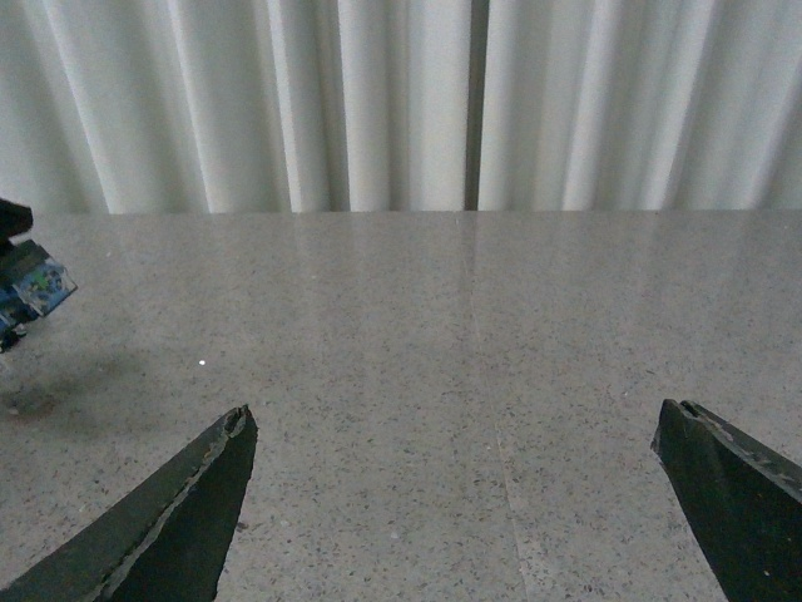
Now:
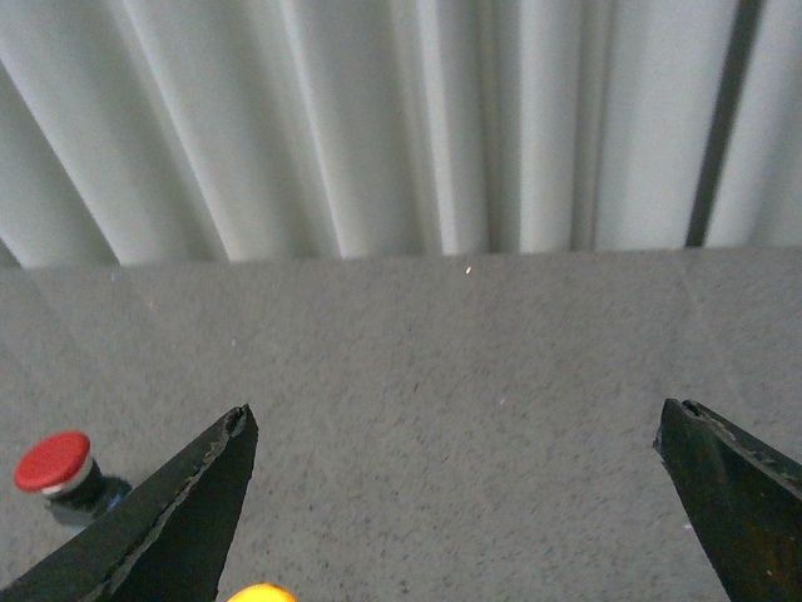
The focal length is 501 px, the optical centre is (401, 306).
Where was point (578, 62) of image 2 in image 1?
[380, 69]
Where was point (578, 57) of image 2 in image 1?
[380, 66]
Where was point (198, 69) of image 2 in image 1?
[93, 45]
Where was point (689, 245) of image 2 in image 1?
[467, 207]
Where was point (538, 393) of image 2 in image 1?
[341, 273]
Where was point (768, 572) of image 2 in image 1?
on the gripper
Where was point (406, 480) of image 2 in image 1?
[237, 313]
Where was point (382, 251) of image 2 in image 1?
[243, 211]
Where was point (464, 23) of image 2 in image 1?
[301, 33]
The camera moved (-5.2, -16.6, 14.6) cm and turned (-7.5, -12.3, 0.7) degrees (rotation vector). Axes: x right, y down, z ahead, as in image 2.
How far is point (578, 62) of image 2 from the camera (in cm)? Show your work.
Match in image 1: (380, 69)
Lens distortion: small
Corrected for the turn = (380, 69) rotated by (7.5, 12.3, -0.7) degrees = (488, -22)
Disparity in x = 488 - 578 = -90 px
Pixels from centre = 488 - 401 = 87 px
Depth = (focal length · move right - pixels from centre · move ahead) / disparity = (501 · (-5.2) - 87 · 14.6) / (-90) = (-2605.2 - 1270.2) / (-90) = -3875.4 / (-90) = 43.1 cm
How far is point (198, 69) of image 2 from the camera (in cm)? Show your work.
Match in image 1: (93, 45)
Lens distortion: small
Corrected for the turn = (93, 45) rotated by (7.5, 12.3, -0.7) degrees = (206, -9)
Disparity in y = -9 - 69 = -78 px
Pixels from centre = -9 - 306 = -315 px
Depth = (focal length · move down - pixels from centre · move ahead) / disparity = (501 · (-16.6) - (-315) · 14.6) / (-78) = (-8316.6 - (-4599)) / (-78) = -3717.6 / (-78) = 47.7 cm
